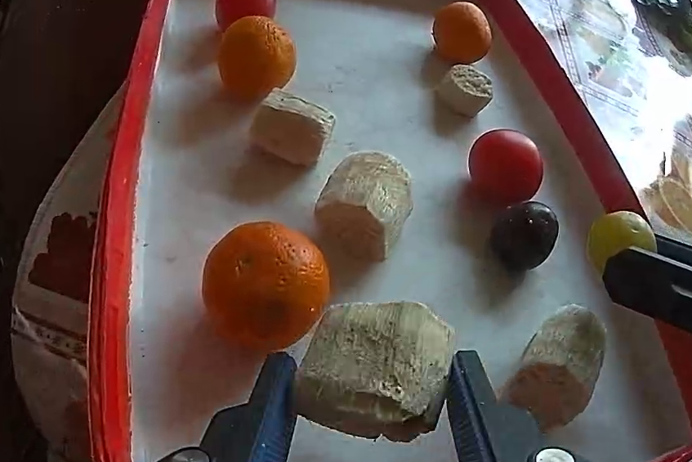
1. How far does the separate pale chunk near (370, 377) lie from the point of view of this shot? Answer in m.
About 0.100 m
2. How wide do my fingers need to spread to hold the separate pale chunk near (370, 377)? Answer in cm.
About 3.2 cm
